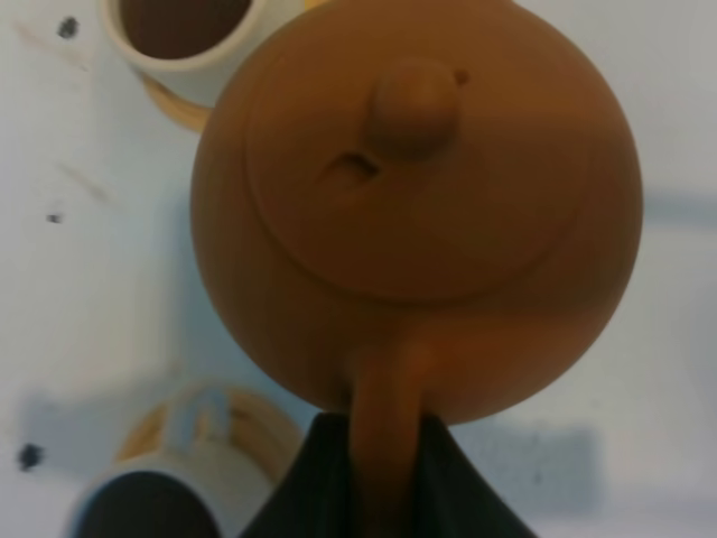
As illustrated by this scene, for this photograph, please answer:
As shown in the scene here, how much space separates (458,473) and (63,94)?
22.4cm

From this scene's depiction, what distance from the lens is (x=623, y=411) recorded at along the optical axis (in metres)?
0.197

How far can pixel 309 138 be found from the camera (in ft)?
0.380

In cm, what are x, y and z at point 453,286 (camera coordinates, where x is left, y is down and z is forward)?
(-1.6, 0.3, 11.2)

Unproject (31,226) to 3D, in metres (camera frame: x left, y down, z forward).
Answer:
(0.119, -0.014, 0.251)

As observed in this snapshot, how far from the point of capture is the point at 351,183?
0.375 feet

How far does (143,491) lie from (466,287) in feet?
0.397

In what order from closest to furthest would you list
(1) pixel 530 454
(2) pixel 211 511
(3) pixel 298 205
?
(3) pixel 298 205 < (2) pixel 211 511 < (1) pixel 530 454

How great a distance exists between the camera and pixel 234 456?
20.3 centimetres

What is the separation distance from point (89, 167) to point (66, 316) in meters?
0.054

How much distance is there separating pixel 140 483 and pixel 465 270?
122 millimetres

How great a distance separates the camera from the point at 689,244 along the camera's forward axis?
0.195 meters

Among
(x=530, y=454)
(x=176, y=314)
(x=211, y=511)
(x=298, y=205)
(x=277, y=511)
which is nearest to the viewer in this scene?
(x=277, y=511)

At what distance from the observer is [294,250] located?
11.4cm

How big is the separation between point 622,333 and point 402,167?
11.6cm

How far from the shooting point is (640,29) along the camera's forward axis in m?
0.203

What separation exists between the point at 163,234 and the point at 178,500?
0.093 metres

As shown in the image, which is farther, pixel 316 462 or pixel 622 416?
pixel 622 416

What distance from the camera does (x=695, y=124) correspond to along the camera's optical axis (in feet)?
0.647

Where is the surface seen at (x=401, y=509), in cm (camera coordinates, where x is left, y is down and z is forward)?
(-0.6, 3.3, 9.2)

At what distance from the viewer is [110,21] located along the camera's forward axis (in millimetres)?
208

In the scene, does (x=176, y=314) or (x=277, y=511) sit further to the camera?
(x=176, y=314)
